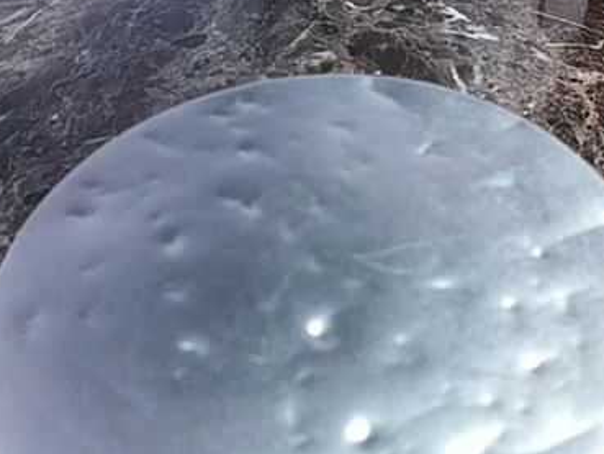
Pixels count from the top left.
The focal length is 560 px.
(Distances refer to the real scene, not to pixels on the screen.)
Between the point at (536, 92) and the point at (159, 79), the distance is 0.160 meters.
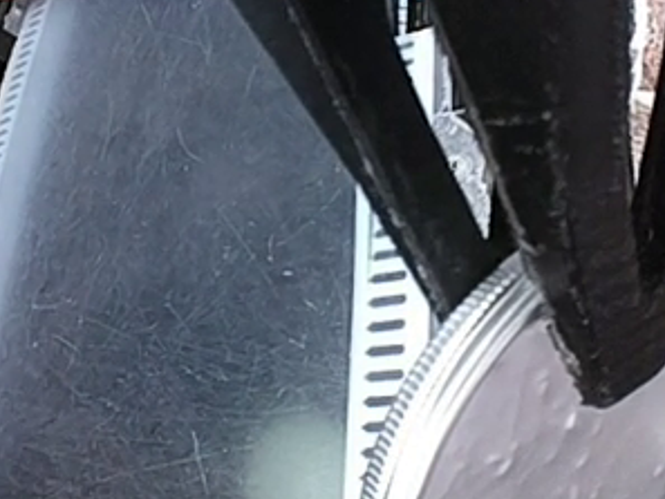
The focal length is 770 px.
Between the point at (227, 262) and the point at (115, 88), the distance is 0.189 meters.
